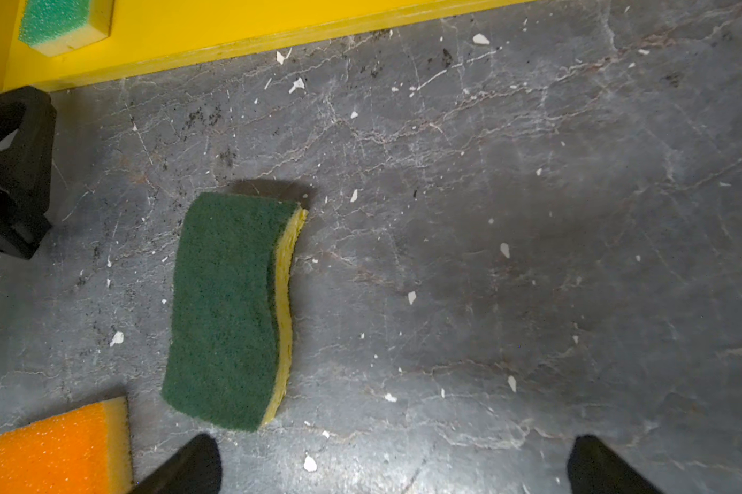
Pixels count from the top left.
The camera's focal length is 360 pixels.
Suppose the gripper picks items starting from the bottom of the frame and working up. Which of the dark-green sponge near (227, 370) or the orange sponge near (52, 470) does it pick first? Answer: The orange sponge
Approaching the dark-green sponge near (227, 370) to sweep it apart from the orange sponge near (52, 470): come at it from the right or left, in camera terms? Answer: Left
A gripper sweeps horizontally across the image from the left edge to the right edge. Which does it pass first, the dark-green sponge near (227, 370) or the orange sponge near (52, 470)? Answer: The orange sponge
